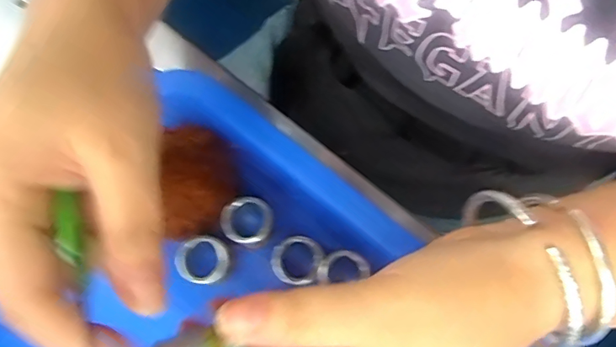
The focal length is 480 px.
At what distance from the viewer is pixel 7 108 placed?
5.74 inches

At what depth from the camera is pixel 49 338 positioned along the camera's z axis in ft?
0.476

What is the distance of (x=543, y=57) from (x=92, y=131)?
6.57 inches

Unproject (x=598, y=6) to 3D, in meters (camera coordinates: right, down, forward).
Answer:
(0.101, -0.058, 0.169)

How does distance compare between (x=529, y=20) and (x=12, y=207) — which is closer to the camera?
(x=12, y=207)

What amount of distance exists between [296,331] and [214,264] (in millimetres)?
91

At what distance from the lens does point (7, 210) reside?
0.464ft

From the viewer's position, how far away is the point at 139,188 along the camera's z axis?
0.156 m

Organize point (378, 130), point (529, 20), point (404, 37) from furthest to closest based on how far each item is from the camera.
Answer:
point (378, 130) → point (404, 37) → point (529, 20)

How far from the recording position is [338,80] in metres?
0.359

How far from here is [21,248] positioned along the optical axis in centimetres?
14.4

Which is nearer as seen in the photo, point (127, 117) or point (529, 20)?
point (127, 117)

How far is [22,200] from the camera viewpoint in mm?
144

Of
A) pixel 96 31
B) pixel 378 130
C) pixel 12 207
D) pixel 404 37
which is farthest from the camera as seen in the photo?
pixel 378 130

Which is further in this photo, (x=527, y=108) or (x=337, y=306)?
(x=527, y=108)

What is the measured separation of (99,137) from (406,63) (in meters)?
0.157

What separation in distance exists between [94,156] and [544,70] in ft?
0.553

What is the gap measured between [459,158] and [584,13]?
0.168 meters

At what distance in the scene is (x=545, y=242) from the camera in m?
0.169

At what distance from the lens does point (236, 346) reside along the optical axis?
158 millimetres

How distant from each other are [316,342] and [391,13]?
0.479 ft

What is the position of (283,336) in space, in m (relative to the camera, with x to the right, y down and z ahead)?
(-0.008, 0.052, 0.156)

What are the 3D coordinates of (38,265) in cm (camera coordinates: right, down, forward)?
(-8.1, 2.8, 14.6)
